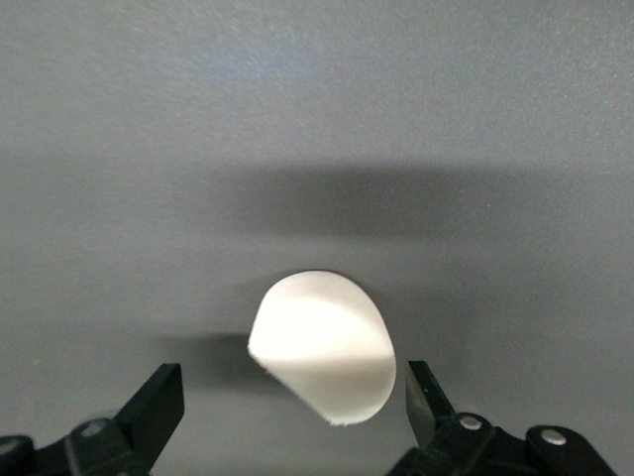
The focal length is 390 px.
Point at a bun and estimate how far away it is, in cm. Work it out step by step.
Pixel: (323, 345)
Opposite edges: (267, 291), (390, 393)
Apparent span = √((390 - 267)² + (393 - 291)²) = 160 px
Real span ≈ 6.5 cm
Depth = focal length × real span / apparent span = 390 × 6.5 / 160 = 15.8 cm
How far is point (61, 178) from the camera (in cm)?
15.7
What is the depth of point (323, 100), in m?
0.148
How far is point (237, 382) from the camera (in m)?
0.187
